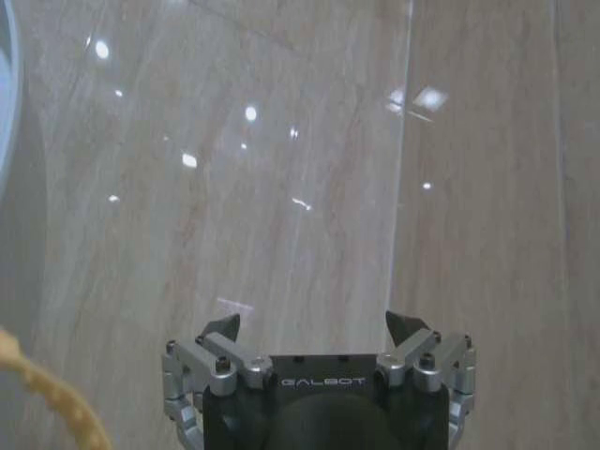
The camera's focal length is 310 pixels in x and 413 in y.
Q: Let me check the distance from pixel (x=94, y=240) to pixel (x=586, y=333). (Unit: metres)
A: Approximately 0.456 metres
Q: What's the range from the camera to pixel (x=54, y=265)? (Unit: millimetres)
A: Approximately 326 millimetres
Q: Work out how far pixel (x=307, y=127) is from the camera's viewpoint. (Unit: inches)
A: Approximately 17.9 inches
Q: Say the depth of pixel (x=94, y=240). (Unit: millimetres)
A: Approximately 344 millimetres
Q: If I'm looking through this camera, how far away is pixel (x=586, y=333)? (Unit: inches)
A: Approximately 8.0 inches
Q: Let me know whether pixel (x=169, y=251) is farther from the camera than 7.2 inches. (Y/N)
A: Y
